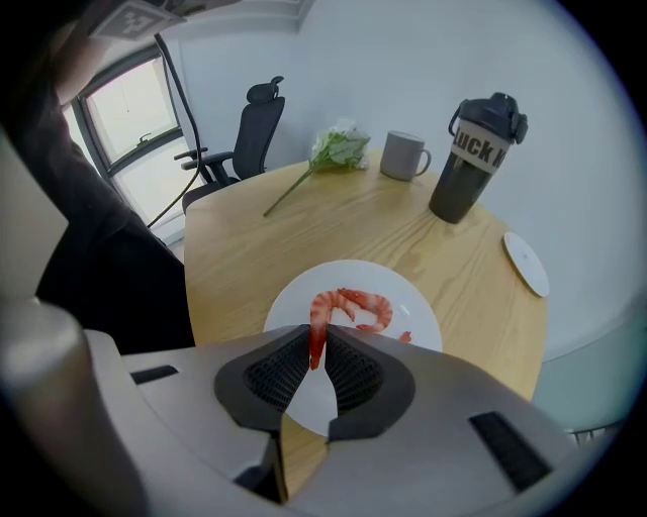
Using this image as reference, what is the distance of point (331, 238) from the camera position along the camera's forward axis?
0.191 metres

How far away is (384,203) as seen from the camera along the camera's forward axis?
0.244 m

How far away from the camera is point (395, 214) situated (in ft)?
0.744

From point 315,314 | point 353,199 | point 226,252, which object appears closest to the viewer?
point 315,314

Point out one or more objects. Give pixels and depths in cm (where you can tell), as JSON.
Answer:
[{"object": "curled red shrimp", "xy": [379, 306]}, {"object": "white plate", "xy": [417, 314], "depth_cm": 12.4}]

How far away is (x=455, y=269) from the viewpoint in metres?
0.167

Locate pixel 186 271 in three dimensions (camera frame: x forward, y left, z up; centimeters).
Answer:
(15.5, 17.3, -2.0)

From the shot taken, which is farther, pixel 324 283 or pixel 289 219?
pixel 289 219

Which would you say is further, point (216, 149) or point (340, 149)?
point (216, 149)

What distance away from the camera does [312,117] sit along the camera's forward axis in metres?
0.889

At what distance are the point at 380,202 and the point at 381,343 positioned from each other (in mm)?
229

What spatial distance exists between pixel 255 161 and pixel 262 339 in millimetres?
868

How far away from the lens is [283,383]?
2.79 inches

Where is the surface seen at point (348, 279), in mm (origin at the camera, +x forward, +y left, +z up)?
(146, -24, -23)

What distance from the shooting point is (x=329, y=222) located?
8.24 inches

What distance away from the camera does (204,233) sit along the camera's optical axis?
19.4 centimetres

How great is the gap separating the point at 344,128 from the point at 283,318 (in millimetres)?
334

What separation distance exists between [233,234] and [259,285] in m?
0.094
